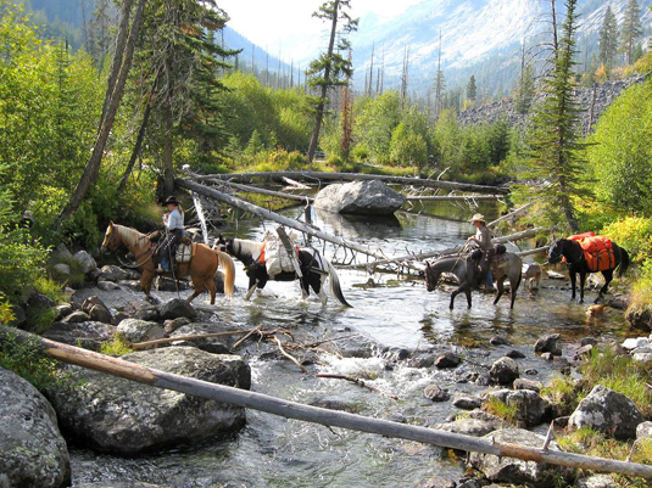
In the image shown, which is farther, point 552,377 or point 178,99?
point 178,99

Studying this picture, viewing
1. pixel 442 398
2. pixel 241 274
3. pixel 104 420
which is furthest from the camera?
pixel 241 274

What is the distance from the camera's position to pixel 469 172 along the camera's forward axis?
58.7m

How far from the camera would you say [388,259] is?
16645mm

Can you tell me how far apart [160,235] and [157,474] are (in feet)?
26.2

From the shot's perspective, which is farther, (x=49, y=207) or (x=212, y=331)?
(x=49, y=207)

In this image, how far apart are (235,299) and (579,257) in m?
10.3

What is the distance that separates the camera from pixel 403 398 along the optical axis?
9.14m

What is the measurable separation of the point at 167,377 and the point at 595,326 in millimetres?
11289

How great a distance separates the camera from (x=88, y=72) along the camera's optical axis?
3077cm

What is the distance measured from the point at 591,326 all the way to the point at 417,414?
7441 mm

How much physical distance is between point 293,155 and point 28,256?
36.1 metres

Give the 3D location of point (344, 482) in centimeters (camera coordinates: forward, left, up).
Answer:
(671, -23, -301)

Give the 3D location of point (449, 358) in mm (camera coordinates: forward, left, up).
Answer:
(10603, -2457, -2285)

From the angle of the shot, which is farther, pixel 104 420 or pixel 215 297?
pixel 215 297

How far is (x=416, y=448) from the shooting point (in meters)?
7.54

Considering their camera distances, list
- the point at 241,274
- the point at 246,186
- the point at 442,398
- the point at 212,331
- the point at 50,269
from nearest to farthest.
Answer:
the point at 442,398
the point at 212,331
the point at 50,269
the point at 241,274
the point at 246,186

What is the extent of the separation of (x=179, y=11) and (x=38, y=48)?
606 centimetres

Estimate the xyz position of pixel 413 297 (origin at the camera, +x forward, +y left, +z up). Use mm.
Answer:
(16172, -2671, -1630)

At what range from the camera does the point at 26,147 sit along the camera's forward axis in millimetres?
13685

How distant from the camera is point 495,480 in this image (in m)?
6.60

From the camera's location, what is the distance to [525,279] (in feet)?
58.1

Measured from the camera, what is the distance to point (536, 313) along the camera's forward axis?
1489 centimetres
